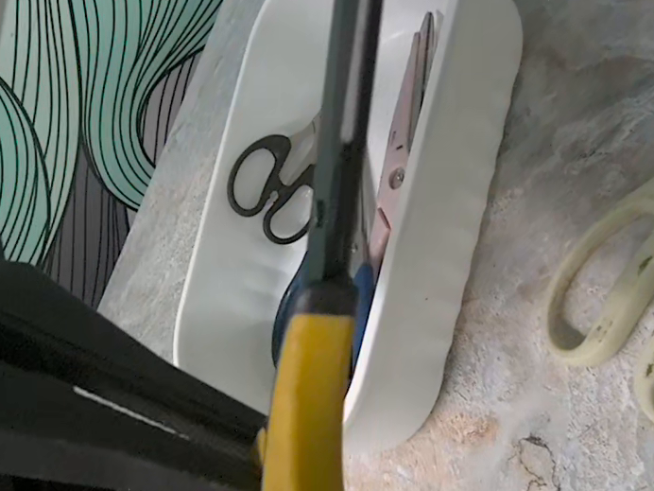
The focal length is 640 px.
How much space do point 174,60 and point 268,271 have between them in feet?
1.06

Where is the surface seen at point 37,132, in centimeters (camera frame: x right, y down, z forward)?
(-27.1, -9.6, 60.5)

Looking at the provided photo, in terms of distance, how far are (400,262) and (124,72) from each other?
18.13 inches

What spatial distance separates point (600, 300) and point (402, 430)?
9.9 cm

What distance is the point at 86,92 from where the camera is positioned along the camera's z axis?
614mm

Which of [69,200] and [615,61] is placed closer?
[615,61]

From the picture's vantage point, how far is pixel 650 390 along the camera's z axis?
0.706 ft

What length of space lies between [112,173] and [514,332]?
484 millimetres

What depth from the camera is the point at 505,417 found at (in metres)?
0.27

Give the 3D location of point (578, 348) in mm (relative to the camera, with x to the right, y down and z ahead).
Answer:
(95, 37, 237)

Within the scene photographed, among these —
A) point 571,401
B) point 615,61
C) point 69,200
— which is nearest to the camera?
point 571,401

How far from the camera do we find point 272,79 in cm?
38.2

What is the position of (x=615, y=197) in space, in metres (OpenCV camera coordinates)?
(0.115, -0.017, 0.256)

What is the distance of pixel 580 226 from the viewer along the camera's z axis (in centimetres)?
26.5

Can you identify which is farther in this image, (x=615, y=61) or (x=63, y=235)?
(x=63, y=235)

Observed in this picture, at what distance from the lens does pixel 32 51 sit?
0.58 metres

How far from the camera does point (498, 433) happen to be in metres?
0.27

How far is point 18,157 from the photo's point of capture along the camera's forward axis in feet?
1.98

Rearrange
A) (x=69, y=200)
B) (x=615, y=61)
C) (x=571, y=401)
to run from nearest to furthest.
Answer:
1. (x=571, y=401)
2. (x=615, y=61)
3. (x=69, y=200)

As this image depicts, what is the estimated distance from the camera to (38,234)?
63.2cm

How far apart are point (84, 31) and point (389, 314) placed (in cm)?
47.3

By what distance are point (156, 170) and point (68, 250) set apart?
134mm
